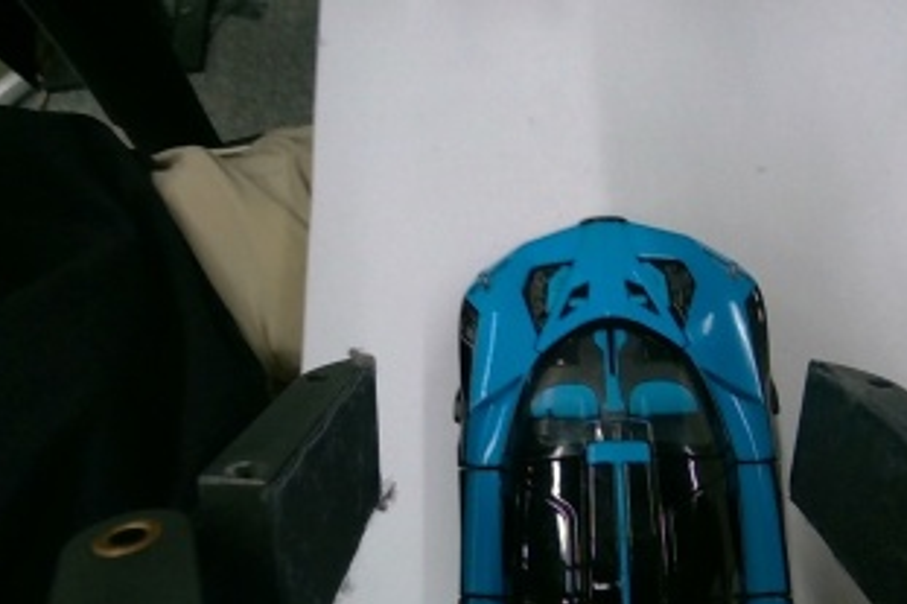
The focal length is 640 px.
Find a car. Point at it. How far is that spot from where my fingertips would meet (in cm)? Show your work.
Where the fingertips would meet: pixel (574, 387), depth ≈ 11.2 cm
Car: pixel (613, 482), depth ≈ 11.5 cm
Ahead = object depth - fingertip depth = 11.5 - 11.2 = 0.3 cm
Right of the fingertips ≈ 0.8 cm
Down from the fingertips ≈ 1.8 cm
Distance = √(ahead² + right² + down²) = √(0.3² + 0.8² + 1.8²) = 2.0 cm
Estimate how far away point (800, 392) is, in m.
0.152
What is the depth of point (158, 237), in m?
0.274
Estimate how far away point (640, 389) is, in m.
0.129
